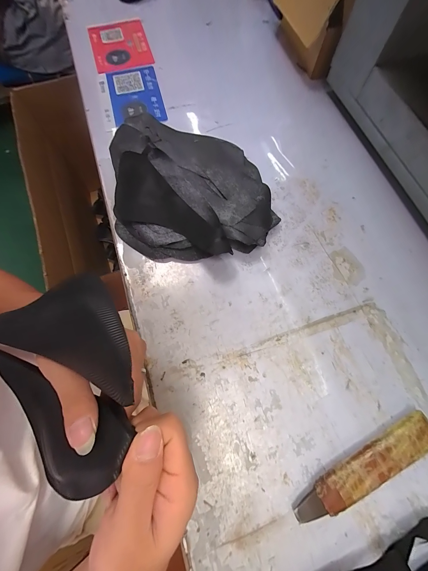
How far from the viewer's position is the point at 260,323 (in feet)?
1.08

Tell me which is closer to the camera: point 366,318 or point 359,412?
point 359,412

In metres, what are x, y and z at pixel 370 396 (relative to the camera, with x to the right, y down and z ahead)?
(0.201, 0.143, 0.299)

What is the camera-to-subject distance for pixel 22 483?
0.873ft

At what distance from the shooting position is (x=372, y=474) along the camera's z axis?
26.1 cm

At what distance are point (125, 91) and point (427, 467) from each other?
78.0 cm

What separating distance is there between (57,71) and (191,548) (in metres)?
1.60

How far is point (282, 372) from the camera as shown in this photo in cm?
31.0

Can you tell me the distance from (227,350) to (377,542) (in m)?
0.26

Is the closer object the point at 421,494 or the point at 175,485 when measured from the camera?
the point at 175,485

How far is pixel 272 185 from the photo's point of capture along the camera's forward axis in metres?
0.40

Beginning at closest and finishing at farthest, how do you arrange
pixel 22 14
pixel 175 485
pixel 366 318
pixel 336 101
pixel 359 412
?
pixel 175 485 → pixel 359 412 → pixel 366 318 → pixel 336 101 → pixel 22 14

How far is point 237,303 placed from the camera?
0.34 metres

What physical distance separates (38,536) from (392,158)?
760 millimetres

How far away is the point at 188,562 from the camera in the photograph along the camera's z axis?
0.816 feet

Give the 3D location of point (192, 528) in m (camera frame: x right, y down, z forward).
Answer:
(-0.024, 0.268, 0.257)

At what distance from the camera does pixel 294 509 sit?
0.846 feet

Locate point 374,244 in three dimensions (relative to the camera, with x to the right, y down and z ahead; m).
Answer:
(0.254, -0.065, 0.369)

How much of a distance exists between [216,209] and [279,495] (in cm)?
36.6

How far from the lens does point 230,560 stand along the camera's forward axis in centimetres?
24.9

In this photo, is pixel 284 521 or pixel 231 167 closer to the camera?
pixel 284 521

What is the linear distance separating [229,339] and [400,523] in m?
0.27

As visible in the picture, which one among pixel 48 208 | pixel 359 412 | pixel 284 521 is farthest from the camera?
pixel 48 208
